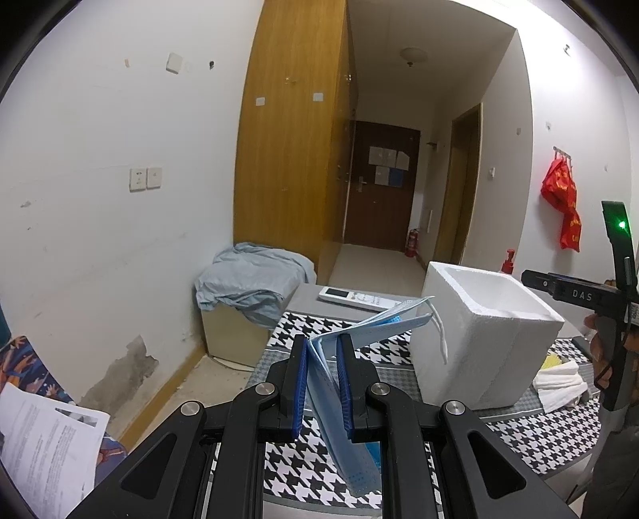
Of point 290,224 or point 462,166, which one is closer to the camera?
point 290,224

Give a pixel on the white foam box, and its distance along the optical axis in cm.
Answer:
[479,339], 22.2 cm

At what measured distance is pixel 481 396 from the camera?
0.254 meters

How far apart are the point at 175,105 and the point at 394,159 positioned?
3410 millimetres

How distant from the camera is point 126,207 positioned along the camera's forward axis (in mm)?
647

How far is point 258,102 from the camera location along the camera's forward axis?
1.202m

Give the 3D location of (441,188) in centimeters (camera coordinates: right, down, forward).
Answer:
(150.9, -112.3, 268.4)

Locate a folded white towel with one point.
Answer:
(559, 379)

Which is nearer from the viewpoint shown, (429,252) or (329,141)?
(329,141)

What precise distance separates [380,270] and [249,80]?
248.6 cm

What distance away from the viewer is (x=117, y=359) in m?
0.655

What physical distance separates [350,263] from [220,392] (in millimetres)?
2342

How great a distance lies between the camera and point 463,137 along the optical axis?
2140 millimetres

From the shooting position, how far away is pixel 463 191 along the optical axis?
2.370 meters

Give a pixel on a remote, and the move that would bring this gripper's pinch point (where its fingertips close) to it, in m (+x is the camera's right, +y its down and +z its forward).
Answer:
[355,297], offset (0.078, 0.010, 0.421)

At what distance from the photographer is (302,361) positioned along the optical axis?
92mm

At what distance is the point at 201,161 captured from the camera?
1032 mm

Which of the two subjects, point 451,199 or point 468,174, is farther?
point 451,199

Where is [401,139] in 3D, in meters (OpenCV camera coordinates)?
(1.254, -2.172, 3.262)

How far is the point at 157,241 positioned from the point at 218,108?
79.4 cm

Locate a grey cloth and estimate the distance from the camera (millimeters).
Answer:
(251,279), 1178 millimeters
